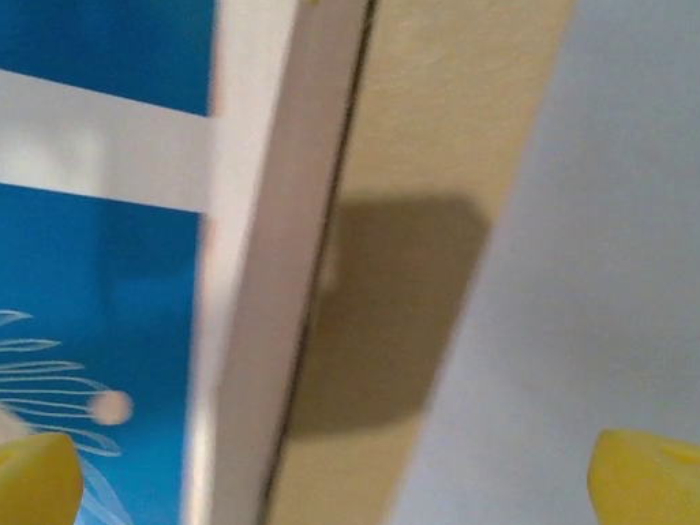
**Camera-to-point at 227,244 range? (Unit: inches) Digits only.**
25.7

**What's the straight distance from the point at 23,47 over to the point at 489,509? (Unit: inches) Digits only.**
25.2

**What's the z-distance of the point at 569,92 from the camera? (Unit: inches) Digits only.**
14.5

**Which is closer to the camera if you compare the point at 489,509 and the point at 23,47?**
point at 489,509

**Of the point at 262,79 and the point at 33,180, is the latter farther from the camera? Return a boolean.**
false

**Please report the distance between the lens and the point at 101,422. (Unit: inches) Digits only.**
21.7

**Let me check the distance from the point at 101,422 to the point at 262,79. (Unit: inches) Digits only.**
18.4

